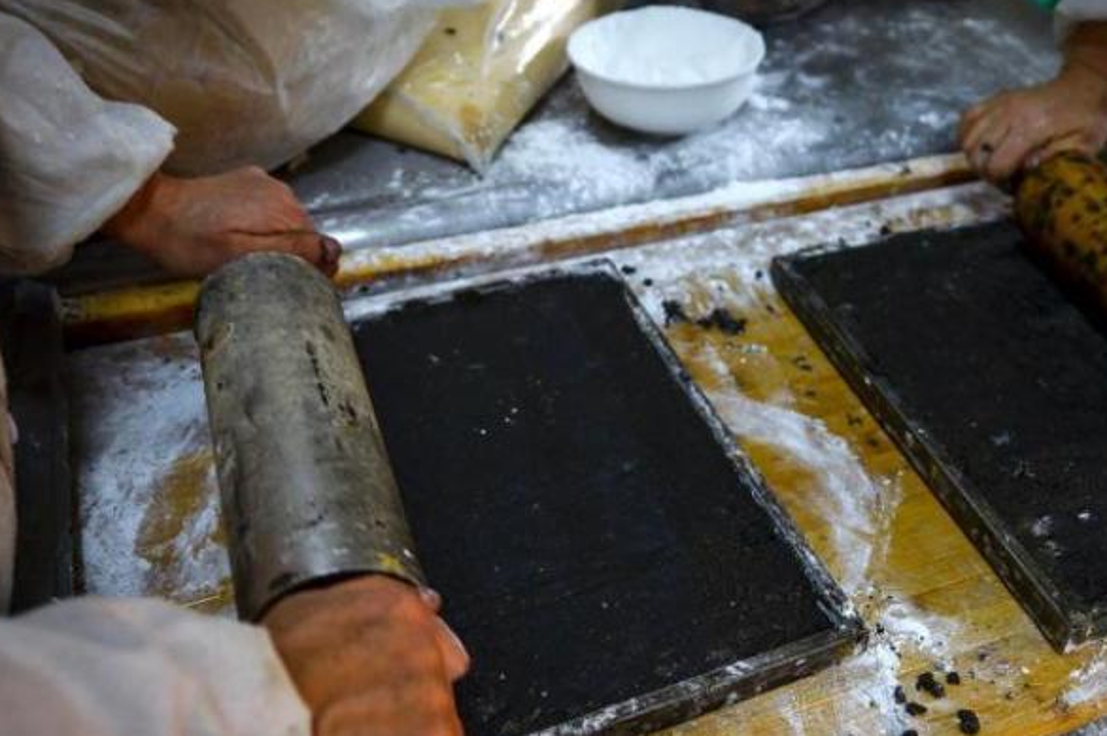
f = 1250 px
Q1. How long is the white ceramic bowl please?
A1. 5.9 inches

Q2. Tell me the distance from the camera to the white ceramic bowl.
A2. 41.5 inches

